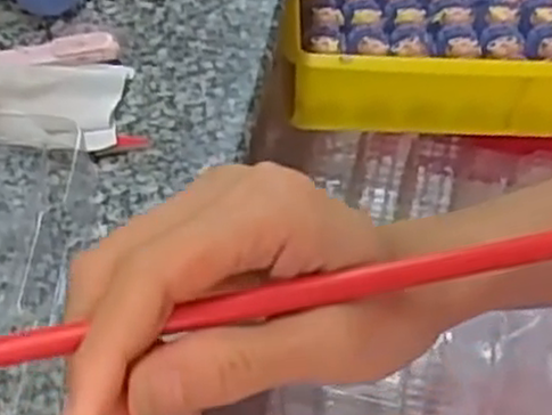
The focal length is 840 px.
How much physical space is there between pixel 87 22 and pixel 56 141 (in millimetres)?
109

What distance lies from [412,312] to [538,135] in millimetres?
598

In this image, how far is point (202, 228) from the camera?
21.4 centimetres

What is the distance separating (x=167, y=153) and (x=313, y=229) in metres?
0.20

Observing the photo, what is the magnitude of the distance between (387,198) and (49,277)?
48.5cm

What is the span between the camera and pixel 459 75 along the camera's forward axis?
73.1cm

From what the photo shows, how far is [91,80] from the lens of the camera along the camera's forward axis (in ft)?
1.39

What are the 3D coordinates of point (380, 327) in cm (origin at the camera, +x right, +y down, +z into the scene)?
(2.9, 3.3, 23.7)

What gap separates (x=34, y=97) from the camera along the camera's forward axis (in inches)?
16.32

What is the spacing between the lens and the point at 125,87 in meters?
0.43

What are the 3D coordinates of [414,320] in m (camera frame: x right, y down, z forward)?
(0.040, 0.033, 0.248)

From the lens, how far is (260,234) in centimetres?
21.5

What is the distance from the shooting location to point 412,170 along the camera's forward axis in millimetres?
814

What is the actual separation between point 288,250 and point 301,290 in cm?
1.1

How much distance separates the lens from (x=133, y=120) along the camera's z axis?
42.1 cm

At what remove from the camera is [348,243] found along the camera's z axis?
230 mm

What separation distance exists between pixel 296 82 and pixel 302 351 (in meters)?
0.52

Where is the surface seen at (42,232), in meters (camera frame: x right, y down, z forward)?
(-0.104, 0.011, 0.366)
